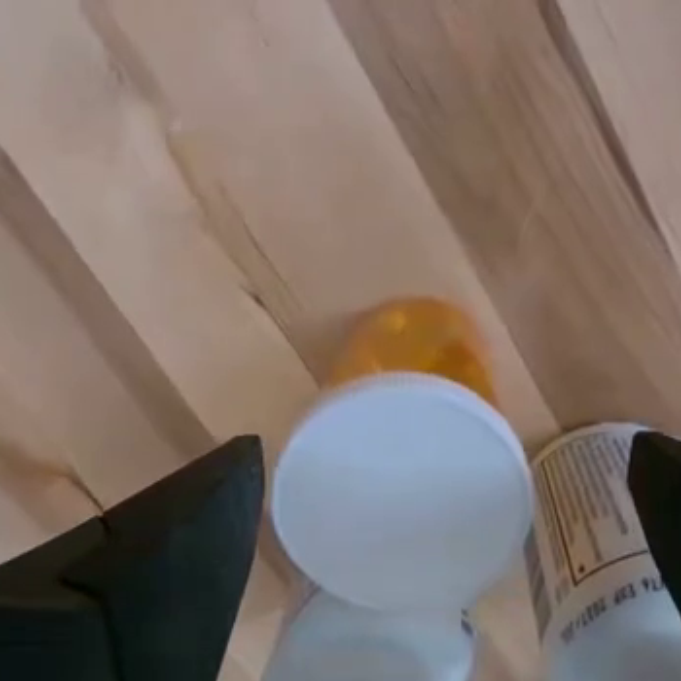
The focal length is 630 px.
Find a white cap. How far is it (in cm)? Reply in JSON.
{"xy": [403, 506], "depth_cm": 10.2}
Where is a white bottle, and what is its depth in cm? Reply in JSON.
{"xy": [619, 648], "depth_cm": 11.2}
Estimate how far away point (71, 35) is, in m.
0.144
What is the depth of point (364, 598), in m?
0.108
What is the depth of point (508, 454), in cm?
9.9
